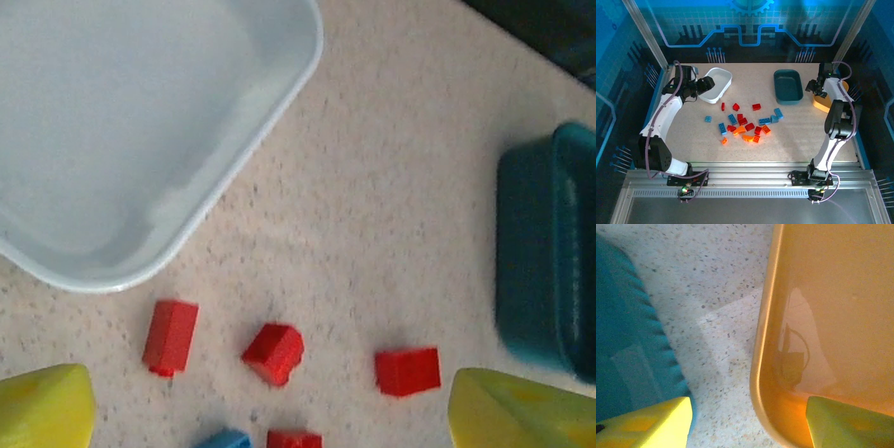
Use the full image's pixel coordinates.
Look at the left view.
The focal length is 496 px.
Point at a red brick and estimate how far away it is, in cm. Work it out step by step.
Pixel: (171, 336)
Endpoints: (161, 375), (178, 301)
Size in pixels = √((178 − 161)² + (375 − 301)²) = 76 px
Real size ≈ 4.3 cm
Depth = focal length × real size / size in pixels = 496 × 4.3 / 76 = 28.1 cm
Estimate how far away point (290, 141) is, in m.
0.376
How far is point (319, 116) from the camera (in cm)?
39.4
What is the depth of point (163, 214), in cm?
30.3
